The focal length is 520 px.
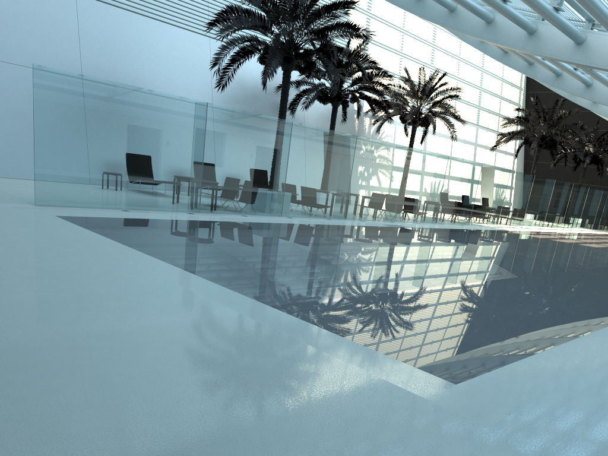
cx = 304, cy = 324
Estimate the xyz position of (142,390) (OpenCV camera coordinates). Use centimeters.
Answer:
(-101, 42, 325)

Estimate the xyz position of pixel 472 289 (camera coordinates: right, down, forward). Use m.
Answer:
(2.72, -0.56, 8.36)

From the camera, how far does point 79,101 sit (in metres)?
10.5

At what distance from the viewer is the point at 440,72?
30967 millimetres

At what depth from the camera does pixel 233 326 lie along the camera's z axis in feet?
15.5

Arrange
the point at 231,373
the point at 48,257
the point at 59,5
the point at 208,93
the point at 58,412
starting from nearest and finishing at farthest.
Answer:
the point at 58,412, the point at 231,373, the point at 48,257, the point at 59,5, the point at 208,93

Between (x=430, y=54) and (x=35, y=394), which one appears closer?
(x=35, y=394)

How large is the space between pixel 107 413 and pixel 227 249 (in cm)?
626

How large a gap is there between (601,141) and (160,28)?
28.5m

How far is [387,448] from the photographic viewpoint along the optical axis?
117 inches

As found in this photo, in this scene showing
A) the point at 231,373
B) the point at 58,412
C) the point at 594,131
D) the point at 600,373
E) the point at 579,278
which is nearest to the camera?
the point at 58,412

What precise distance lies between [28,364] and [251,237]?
25.0 ft

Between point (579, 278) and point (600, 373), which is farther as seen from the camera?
point (579, 278)

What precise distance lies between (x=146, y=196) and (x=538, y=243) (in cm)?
1429

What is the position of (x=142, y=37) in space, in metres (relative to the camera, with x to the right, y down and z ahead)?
(-5.57, -9.88, 17.81)

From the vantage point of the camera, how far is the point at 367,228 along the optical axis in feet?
51.4

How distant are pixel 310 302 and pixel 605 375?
312 centimetres

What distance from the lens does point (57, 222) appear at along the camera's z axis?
906 cm

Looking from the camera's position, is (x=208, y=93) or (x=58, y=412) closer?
(x=58, y=412)

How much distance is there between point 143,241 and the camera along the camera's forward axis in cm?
849

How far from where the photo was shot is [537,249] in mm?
16633

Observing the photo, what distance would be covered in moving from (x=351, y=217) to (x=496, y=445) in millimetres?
14908

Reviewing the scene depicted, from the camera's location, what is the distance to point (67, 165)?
10.7 meters
